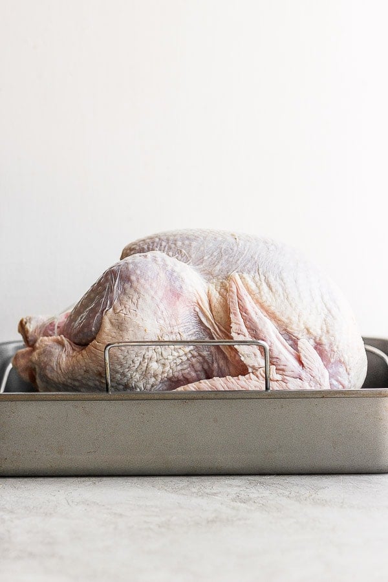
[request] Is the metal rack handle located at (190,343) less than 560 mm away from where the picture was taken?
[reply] no
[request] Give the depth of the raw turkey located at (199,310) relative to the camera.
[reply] 995 mm
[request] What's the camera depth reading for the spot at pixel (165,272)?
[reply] 989 mm
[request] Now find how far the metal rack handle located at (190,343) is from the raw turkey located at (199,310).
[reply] 72 mm
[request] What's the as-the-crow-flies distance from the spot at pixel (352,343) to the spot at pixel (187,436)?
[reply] 216 mm
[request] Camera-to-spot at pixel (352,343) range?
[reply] 1010 mm
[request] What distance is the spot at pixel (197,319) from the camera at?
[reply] 995 mm
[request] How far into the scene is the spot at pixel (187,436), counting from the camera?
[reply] 933 mm
